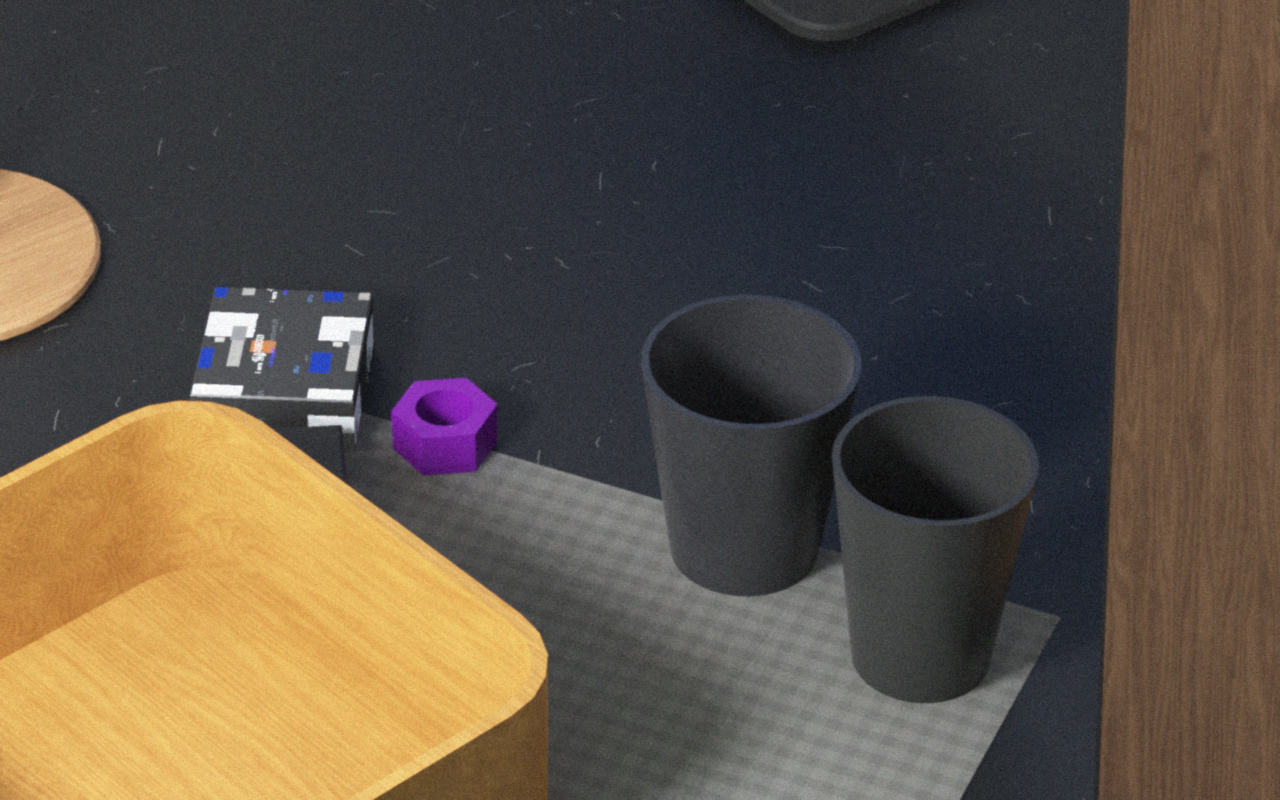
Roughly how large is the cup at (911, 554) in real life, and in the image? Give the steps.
True size ≈ 11.8 cm
Endpoints: (877, 690), (951, 398)
Size in pixels = √((951 − 877)² + (690 − 398)²) = 301 px
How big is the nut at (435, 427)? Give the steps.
True size ≈ 4.3 cm
Endpoints: (392, 430), (496, 423)
Size in pixels = √((496 − 392)² + (430 − 423)²) = 104 px
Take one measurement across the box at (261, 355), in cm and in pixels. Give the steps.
True size ≈ 7.2 cm
Endpoints: (201, 345), (368, 374)
Size in pixels = √((368 − 201)² + (374 − 345)²) = 169 px
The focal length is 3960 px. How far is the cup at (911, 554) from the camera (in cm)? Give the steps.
Depth = focal length × true size / size in pixels = 3960 × 11.8 / 301 = 155.2 cm
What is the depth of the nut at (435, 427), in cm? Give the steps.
Depth = focal length × true size / size in pixels = 3960 × 4.3 / 104 = 163.7 cm
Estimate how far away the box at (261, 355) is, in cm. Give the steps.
Depth = focal length × true size / size in pixels = 3960 × 7.2 / 169 = 168.7 cm
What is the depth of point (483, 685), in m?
1.487
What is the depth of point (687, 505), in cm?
156.9
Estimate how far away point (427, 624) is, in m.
1.499
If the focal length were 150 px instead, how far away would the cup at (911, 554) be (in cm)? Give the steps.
Depth = focal length × true size / size in pixels = 150 × 11.8 / 301 = 5.9 cm
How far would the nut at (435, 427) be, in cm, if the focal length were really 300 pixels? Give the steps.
Depth = focal length × true size / size in pixels = 300 × 4.3 / 104 = 12.4 cm
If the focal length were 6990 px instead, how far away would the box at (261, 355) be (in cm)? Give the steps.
Depth = focal length × true size / size in pixels = 6990 × 7.2 / 169 = 297.8 cm
